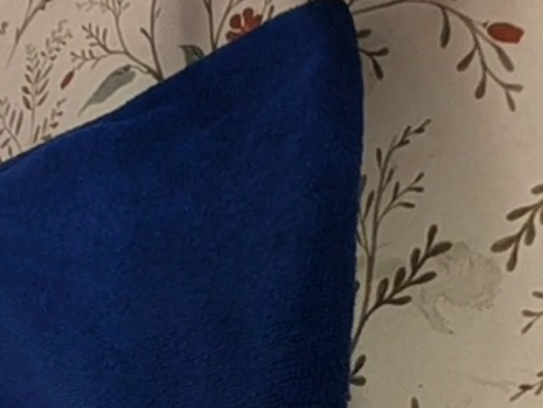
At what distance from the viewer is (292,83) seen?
161mm

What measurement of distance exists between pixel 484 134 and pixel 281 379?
0.273 ft

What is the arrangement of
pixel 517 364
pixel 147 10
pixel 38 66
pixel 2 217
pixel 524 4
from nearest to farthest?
pixel 517 364
pixel 524 4
pixel 2 217
pixel 147 10
pixel 38 66

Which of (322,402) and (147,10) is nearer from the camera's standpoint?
(322,402)

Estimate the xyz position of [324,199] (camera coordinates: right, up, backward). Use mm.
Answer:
(14, 1, -149)

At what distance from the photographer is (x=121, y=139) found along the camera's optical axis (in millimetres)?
186

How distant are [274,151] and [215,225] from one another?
0.088ft

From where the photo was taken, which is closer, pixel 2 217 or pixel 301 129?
pixel 301 129

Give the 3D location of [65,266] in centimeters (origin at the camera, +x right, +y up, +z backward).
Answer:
(-7.0, -2.1, -18.3)

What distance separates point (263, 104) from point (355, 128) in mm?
28

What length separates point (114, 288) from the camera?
0.170m

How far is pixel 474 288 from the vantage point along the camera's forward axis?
0.439 feet

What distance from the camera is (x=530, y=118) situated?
138 mm

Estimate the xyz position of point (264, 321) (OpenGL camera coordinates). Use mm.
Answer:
(-2, -30, -142)

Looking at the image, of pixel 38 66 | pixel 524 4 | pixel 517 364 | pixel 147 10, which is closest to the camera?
pixel 517 364

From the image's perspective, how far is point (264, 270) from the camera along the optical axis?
14.7cm

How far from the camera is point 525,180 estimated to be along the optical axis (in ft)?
0.441

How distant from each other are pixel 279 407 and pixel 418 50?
4.26 inches

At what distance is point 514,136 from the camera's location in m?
0.139

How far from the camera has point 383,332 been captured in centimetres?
14.2

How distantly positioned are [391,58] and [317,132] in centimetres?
3.5

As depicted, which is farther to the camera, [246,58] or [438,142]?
[246,58]
